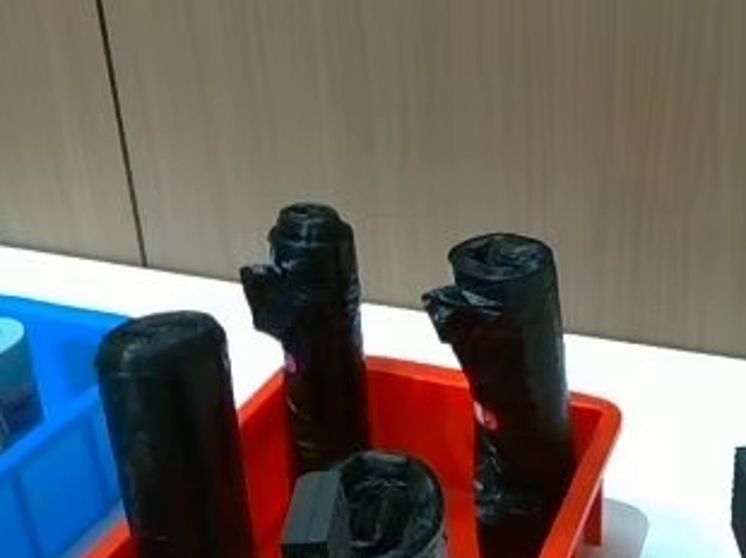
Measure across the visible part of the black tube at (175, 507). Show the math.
Physical size ~ 4.3 cm
Endpoints: (126, 515), (247, 497)
Size in the image = sqrt((247 - 126)**2 + (515 - 497)**2) = 122 px
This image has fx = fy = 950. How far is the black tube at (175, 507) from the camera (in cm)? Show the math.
Depth = focal length * physical size / size in the image = 950 * 4.3 / 122 = 33.5 cm
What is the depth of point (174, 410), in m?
0.329
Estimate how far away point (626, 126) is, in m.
0.598
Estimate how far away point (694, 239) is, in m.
0.612
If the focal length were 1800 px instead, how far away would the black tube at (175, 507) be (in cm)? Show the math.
Depth = focal length * physical size / size in the image = 1800 * 4.3 / 122 = 63.4 cm
